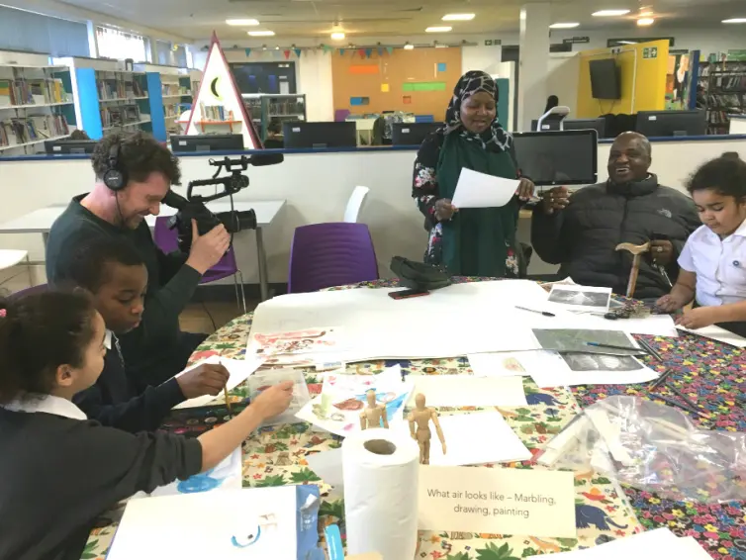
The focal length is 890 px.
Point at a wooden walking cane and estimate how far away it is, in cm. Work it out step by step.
Location: (634, 262)
Edge pixels: (630, 297), (635, 245)
Size in pixels = √((635 − 630)² + (297 − 245)²) = 52 px
Physical size ≈ 19.2 cm
Depth = focal length × physical size / size in pixels = 890 × 19.2 / 52 = 328.6 cm
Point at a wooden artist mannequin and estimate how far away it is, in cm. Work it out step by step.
Location: (424, 428)
Edge pixels: (419, 393), (429, 463)
Size in pixels = √((429 − 419)² + (463 − 393)²) = 71 px
Physical size ≈ 17.3 cm
Depth = focal length × physical size / size in pixels = 890 × 17.3 / 71 = 216.9 cm
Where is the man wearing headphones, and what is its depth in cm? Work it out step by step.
Location: (124, 217)
Edge pixels: (110, 136), (171, 375)
Size in pixels = √((171 − 110)² + (375 − 136)²) = 247 px
Physical size ≈ 86.9 cm
Depth = focal length × physical size / size in pixels = 890 × 86.9 / 247 = 313.1 cm
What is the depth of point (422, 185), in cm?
406.3
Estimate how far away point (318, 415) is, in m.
2.505
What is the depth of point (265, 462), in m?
2.325
